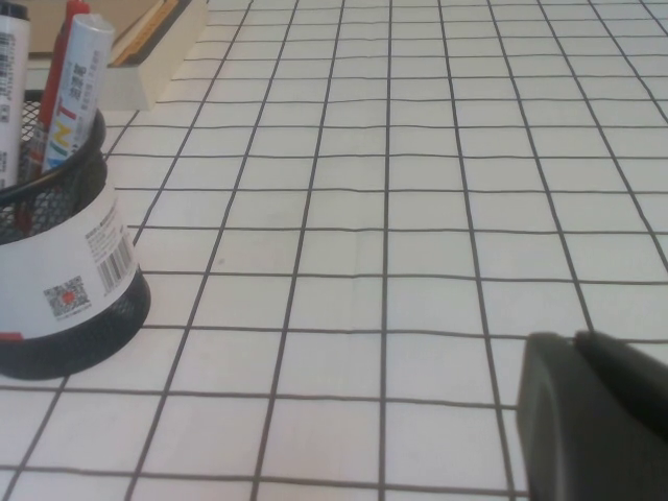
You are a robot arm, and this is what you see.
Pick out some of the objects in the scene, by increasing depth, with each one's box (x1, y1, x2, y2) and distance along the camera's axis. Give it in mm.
1. white marker pen: [43, 14, 114, 172]; 233 mm
2. black mesh pen holder: [0, 91, 150, 380]; 237 mm
3. red pen: [24, 0, 90, 181]; 254 mm
4. cardboard box: [26, 0, 208, 111]; 472 mm

